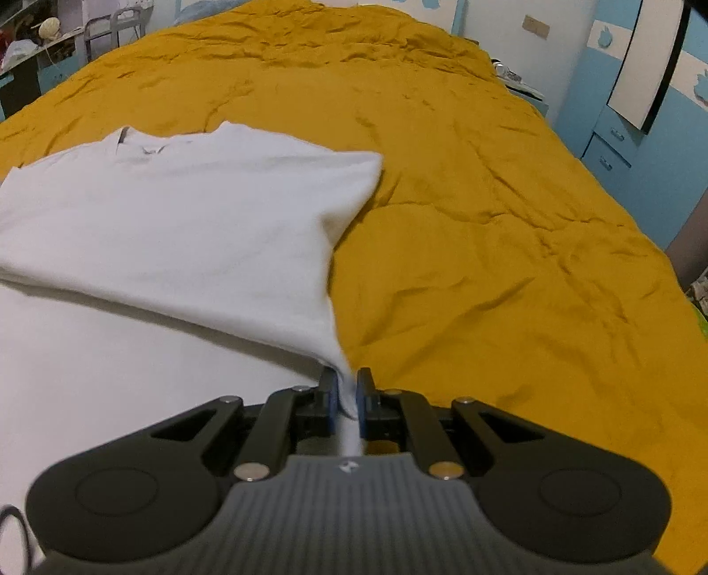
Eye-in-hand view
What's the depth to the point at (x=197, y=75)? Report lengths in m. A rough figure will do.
I'd estimate 0.55m.
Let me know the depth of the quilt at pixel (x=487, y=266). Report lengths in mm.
The depth is 220mm.
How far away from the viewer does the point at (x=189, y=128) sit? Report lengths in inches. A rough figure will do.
About 13in from the camera.
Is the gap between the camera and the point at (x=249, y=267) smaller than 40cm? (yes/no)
yes
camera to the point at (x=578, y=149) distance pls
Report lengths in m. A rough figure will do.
Close to 1.37m.
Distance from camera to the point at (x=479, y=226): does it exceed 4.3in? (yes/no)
yes
